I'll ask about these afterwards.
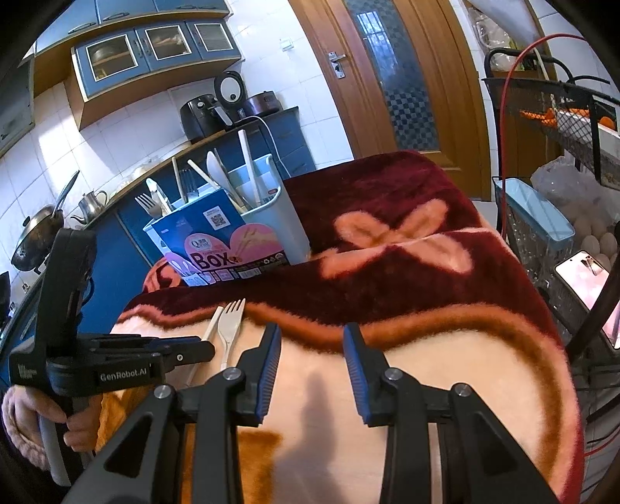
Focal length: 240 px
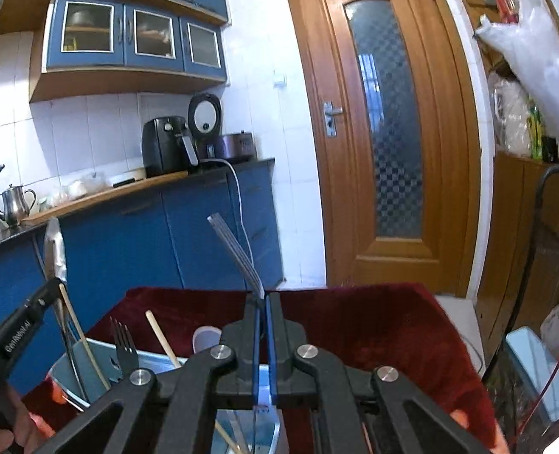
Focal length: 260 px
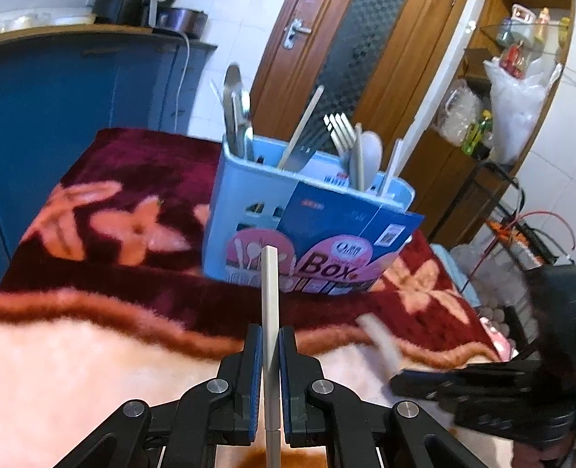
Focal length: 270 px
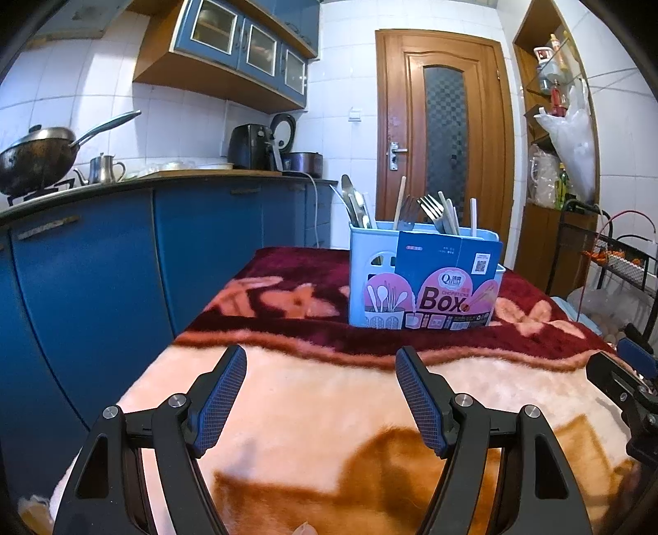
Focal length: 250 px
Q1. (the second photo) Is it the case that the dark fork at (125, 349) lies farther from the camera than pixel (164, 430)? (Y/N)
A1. Y

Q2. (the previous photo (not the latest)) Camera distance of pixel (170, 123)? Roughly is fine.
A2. around 115 centimeters

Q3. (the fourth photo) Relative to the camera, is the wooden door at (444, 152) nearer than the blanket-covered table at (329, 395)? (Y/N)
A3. N

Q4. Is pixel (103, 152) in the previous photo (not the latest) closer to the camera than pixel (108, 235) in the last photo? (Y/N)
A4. Y

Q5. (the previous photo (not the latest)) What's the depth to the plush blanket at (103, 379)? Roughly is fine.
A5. around 12 centimeters

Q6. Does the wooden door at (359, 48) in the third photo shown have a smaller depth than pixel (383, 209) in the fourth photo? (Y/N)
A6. Y

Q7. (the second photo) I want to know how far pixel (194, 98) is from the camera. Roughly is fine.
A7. around 127 centimeters

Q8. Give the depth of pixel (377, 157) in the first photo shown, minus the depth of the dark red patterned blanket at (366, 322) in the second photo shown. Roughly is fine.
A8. 11 centimeters

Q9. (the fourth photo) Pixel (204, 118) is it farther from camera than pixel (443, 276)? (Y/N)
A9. Y

